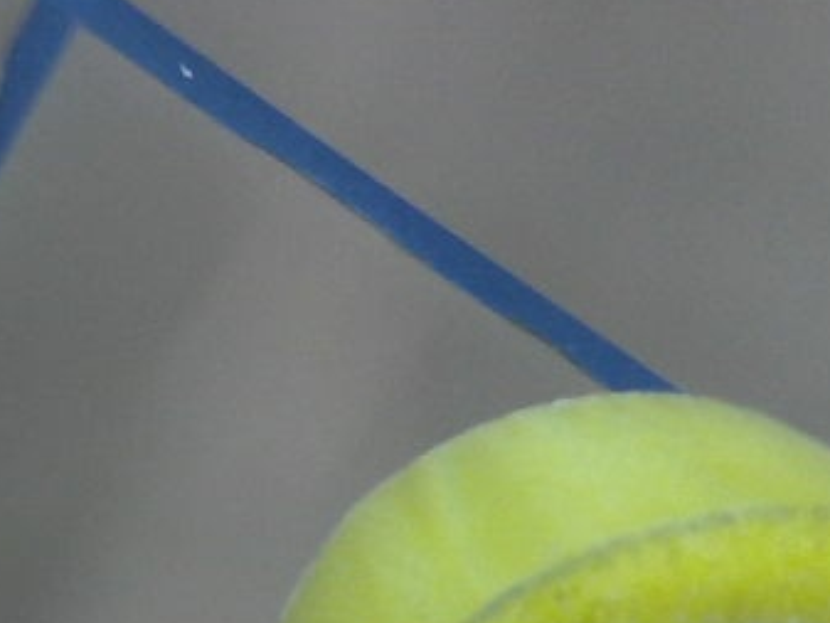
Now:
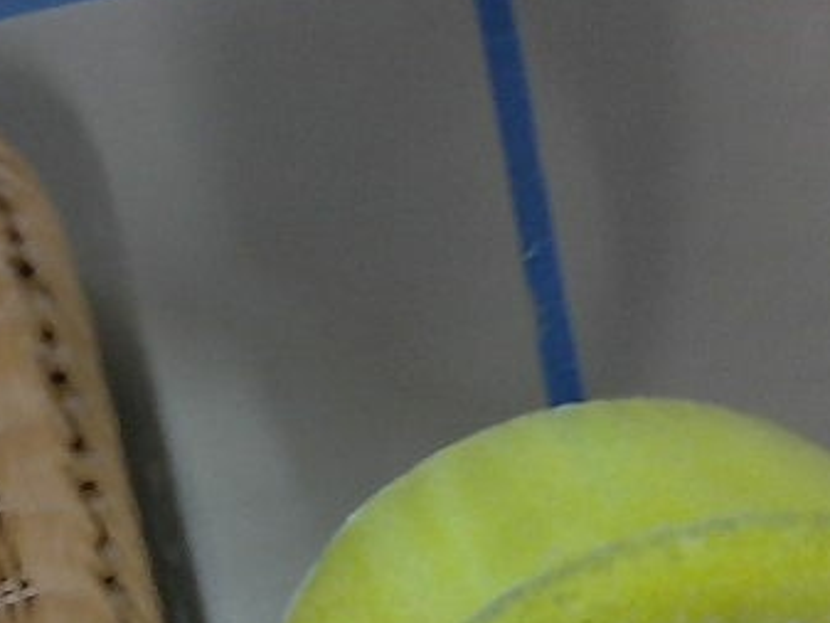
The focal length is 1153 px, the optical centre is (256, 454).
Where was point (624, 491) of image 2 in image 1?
moved
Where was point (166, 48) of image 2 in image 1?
out of view
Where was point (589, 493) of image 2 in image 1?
moved
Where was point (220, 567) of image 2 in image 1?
out of view
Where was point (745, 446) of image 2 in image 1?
moved
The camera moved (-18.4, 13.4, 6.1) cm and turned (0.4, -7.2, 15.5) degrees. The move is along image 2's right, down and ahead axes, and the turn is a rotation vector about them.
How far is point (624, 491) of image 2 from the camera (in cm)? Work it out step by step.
Same point in image 1: it moved, so can't triangulate
Depth by eye ≈ 12.9 cm
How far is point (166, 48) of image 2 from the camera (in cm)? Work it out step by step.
Same point in image 1: out of view, so can't triangulate
Depth by eye ≈ 28.1 cm
